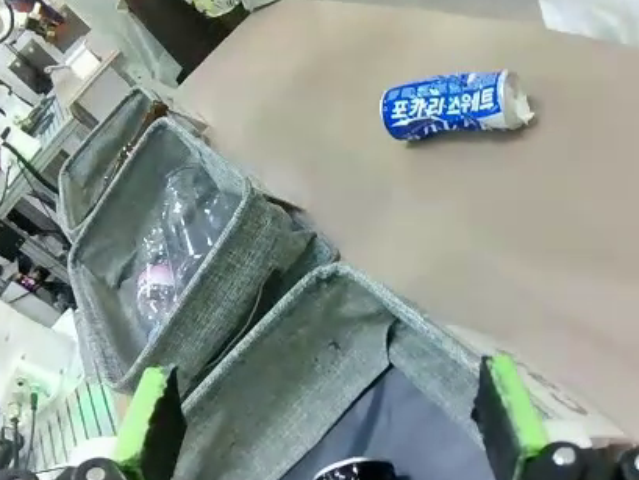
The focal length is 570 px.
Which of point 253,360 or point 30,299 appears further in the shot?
point 30,299

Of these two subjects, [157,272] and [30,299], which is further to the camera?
[30,299]

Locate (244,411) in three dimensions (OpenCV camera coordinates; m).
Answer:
(-0.055, 0.127, 0.399)

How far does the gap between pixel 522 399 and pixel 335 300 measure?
0.276m

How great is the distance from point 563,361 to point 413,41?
444 mm

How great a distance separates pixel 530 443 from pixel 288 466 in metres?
0.323

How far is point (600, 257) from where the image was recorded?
0.345m

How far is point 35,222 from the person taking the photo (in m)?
2.243

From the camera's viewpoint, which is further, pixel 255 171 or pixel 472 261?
pixel 255 171

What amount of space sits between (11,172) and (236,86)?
162.1cm

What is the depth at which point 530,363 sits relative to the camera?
0.337 metres

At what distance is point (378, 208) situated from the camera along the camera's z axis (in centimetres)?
50.8

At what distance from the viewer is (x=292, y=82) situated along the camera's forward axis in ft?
2.497

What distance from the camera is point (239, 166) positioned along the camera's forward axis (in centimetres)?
70.9

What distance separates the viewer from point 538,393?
25.8cm

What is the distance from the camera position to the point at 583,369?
1.023ft

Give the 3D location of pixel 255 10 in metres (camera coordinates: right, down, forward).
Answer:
(-0.129, -0.461, 1.063)

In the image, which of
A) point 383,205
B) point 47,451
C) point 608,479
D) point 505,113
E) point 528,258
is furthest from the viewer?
point 47,451

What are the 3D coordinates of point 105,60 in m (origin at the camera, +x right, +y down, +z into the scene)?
(-0.841, -0.697, 2.019)

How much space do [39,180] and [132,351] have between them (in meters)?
1.838

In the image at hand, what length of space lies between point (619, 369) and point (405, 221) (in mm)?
230

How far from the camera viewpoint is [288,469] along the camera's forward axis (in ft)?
1.281

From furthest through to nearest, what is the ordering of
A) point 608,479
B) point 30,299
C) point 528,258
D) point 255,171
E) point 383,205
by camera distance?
point 30,299 > point 255,171 > point 383,205 > point 528,258 > point 608,479
